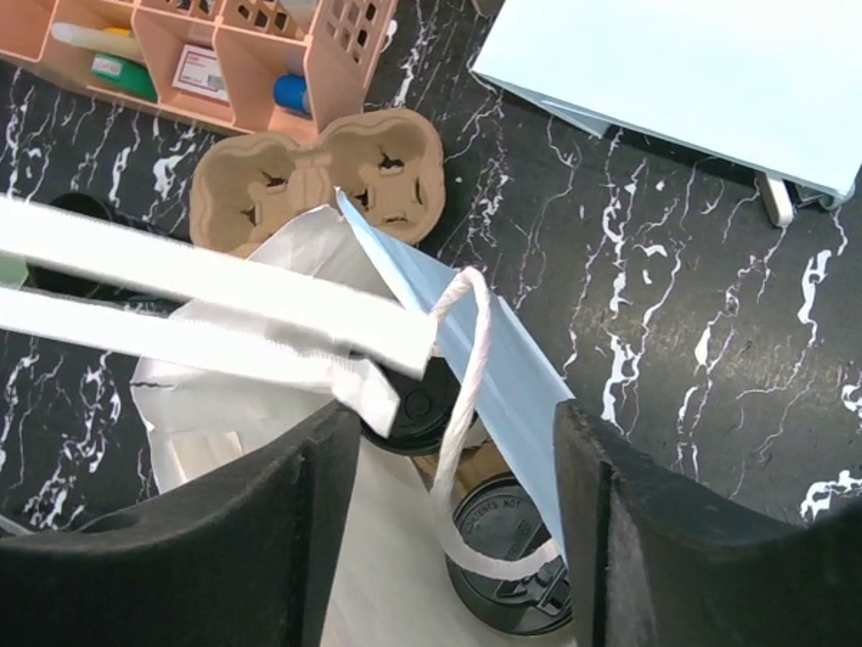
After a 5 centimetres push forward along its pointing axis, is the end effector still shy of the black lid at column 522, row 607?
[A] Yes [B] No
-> B
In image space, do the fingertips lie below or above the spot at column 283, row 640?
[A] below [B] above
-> B
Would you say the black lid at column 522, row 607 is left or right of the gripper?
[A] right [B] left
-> A
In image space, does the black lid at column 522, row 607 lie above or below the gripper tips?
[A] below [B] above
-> A
